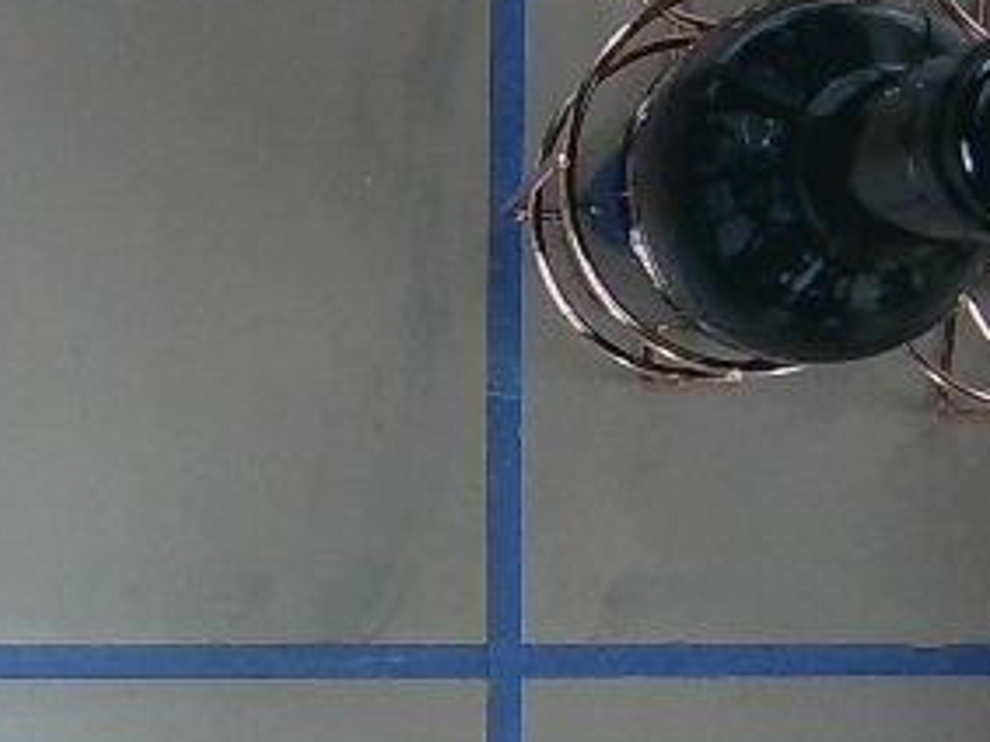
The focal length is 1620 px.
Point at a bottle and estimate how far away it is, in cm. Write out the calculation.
Pixel: (813, 183)
Opposite edges: (759, 5), (961, 296)
Size in pixels = √((961 - 759)² + (296 - 5)²) = 354 px
Actual size ≈ 6.6 cm
Distance from the camera = focal length · actual size / size in pixels = 1620 · 6.6 / 354 = 30.2 cm
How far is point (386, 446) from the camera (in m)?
0.465
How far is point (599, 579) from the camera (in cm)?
47.0
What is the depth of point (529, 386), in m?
0.466
